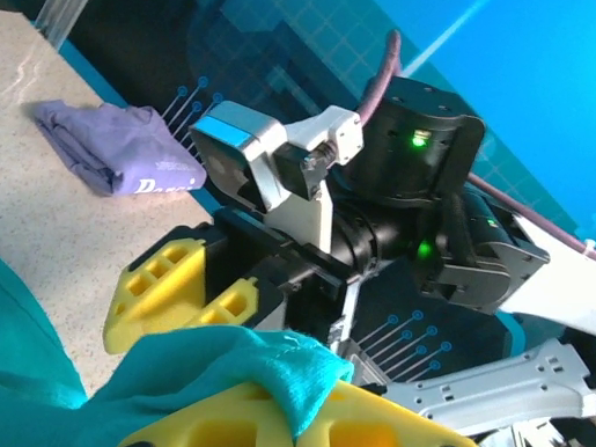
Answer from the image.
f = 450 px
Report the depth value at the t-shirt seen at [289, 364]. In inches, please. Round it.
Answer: 3
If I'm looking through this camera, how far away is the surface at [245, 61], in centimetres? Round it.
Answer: 73
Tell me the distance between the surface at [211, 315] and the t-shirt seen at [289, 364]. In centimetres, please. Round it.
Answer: 12
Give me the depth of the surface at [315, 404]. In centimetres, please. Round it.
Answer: 7
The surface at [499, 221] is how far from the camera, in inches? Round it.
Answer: 12
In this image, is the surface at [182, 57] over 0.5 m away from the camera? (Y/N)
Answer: Y
